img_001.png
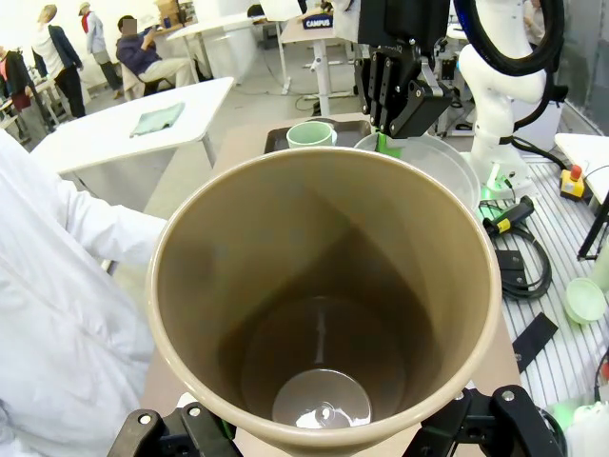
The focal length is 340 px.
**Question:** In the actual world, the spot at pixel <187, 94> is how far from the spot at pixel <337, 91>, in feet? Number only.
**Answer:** 7.6

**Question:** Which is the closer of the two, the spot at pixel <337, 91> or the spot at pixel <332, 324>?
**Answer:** spot at pixel <332, 324>

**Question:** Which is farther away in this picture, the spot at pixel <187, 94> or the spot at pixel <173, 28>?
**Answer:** spot at pixel <173, 28>

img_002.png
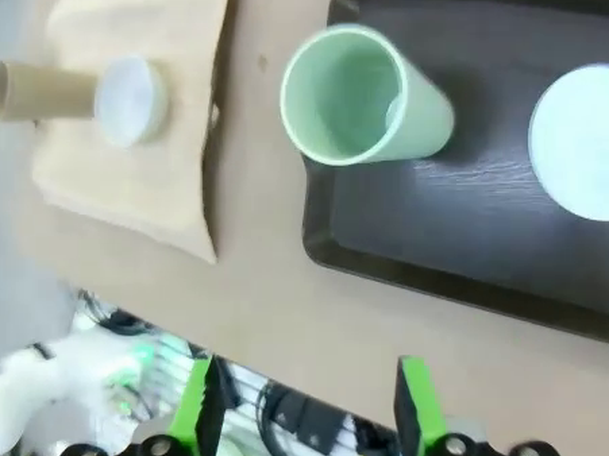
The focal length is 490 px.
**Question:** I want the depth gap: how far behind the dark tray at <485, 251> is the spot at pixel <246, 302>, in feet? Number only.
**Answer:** 0.6

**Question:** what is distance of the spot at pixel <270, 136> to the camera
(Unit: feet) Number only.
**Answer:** 1.8

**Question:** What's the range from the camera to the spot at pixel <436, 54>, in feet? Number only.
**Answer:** 1.4

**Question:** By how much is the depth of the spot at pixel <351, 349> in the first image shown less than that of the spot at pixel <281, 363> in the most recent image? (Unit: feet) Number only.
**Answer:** 1.4

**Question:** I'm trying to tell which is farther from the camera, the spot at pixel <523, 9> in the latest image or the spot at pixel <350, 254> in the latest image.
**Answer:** spot at pixel <350, 254> in the latest image

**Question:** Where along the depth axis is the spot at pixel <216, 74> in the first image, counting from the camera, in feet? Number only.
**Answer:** 13.6

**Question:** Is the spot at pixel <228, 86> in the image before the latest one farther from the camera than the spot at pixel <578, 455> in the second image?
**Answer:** Yes.

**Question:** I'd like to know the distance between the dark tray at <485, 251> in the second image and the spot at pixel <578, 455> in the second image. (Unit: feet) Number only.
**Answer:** 0.7

